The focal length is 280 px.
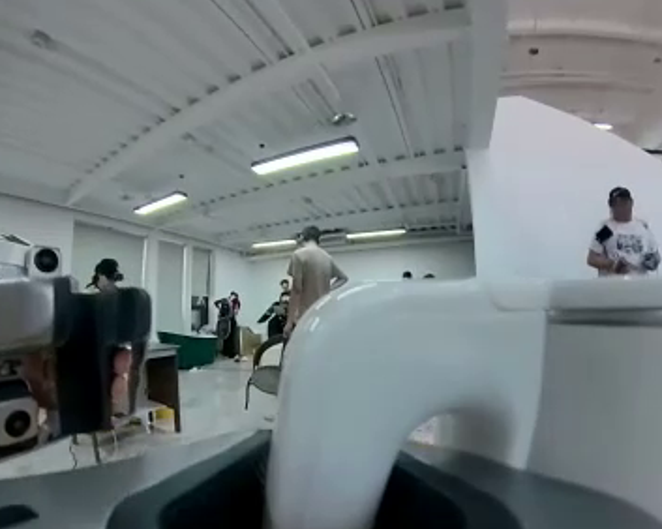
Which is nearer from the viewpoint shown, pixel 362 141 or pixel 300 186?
pixel 362 141

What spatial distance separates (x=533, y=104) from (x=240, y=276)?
551.6 cm

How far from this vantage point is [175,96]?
2187 millimetres

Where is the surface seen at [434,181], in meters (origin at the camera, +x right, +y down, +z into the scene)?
(1.511, -1.236, 4.017)

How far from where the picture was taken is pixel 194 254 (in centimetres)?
510.3

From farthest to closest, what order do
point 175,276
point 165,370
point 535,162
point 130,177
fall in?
point 175,276
point 130,177
point 535,162
point 165,370

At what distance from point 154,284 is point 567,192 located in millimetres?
6374

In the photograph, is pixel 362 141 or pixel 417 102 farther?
pixel 362 141

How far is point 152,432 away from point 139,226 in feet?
12.77

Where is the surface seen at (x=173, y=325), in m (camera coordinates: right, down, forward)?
(-2.979, 1.117, 4.805)

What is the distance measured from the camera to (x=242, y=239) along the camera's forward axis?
5083 mm

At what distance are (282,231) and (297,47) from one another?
11.330 ft

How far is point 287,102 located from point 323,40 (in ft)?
2.51

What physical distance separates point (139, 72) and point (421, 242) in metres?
4.79

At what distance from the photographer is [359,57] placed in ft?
5.74

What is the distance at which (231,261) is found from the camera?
524.2 centimetres

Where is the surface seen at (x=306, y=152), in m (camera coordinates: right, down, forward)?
(-0.230, -1.095, 2.693)

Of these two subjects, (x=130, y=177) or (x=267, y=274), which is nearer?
(x=130, y=177)

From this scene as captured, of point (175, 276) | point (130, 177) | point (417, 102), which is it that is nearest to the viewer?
point (417, 102)

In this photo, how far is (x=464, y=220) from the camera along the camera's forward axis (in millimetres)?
4737

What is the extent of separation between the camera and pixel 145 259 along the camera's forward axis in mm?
4528

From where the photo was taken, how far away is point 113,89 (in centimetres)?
190.8

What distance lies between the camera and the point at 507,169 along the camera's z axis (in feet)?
9.52
